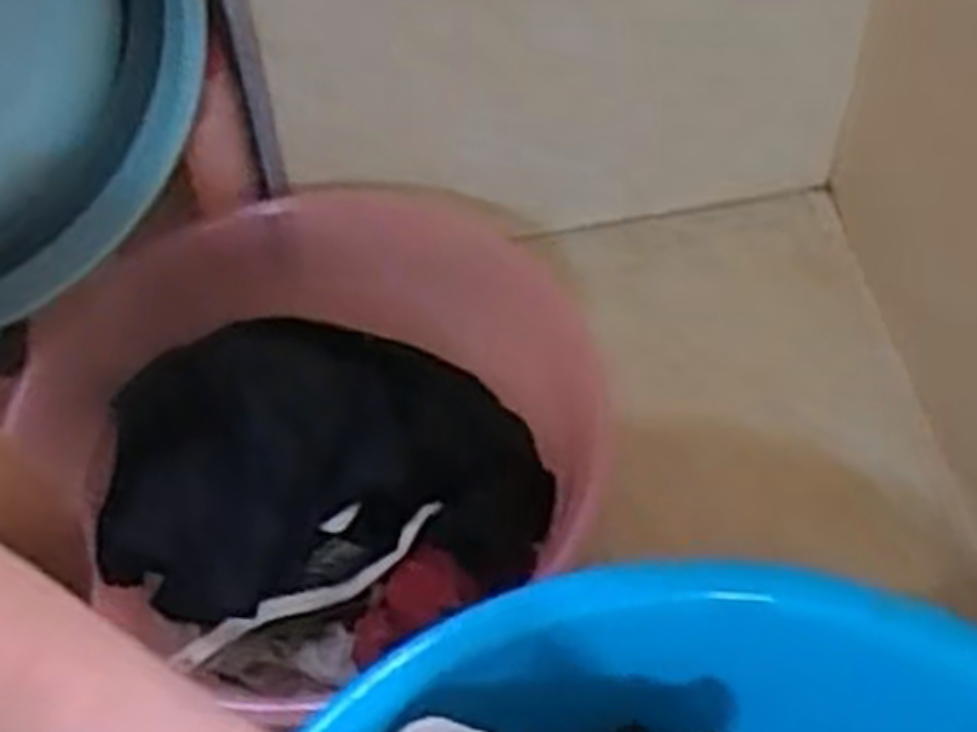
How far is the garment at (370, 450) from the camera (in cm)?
82.7
